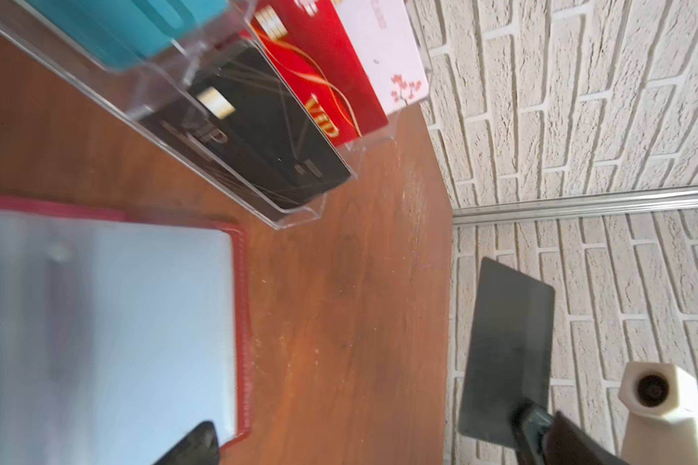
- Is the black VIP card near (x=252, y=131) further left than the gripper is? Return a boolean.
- True
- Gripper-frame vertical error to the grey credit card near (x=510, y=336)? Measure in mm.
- Down by 30 mm.
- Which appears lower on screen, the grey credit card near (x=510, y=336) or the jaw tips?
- The jaw tips.
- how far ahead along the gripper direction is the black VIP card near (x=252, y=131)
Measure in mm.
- Around 98 mm.
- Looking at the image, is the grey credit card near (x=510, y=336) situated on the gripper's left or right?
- Right.
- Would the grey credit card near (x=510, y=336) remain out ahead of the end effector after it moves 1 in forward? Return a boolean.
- True
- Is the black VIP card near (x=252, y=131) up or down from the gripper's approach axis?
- Up.
